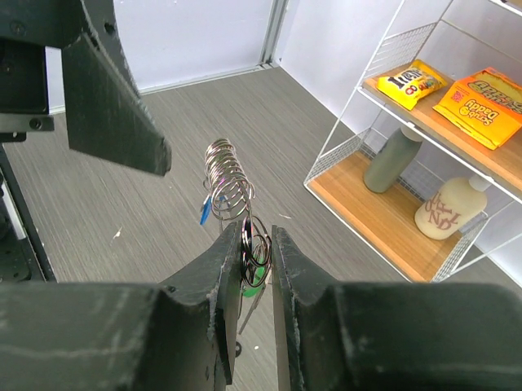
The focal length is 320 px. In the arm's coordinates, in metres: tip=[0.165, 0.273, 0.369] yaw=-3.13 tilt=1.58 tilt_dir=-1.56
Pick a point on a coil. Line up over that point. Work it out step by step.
Coil: at (231, 191)
Where the gripper would land: (207, 380)
Gap right in the image: about -0.014 m, after correcting for the viewing angle (in raw pixels, the point is right of the landing spot)
Gap up in the image: about 0.021 m
Image right, in the arm's axes = (cos(yaw), sin(yaw)) = (cos(-3.13), sin(-3.13)) = (-1.000, -0.012)
Image up, in the arm's axes = (-sin(yaw), cos(yaw)) = (0.012, -1.000)
Move = gap right * image right + gap up * image up = -0.014 * (-1.000, -0.012) + 0.021 * (0.012, -1.000) = (0.014, -0.021) m
New position = tip + move = (0.165, 0.273) + (0.014, -0.021) = (0.179, 0.252) m
Length of the move = sqrt(0.014^2 + (-0.021)^2) = 0.025 m
Lined up to begin with (within 0.02 m)? 0.025 >= 0.02, so no
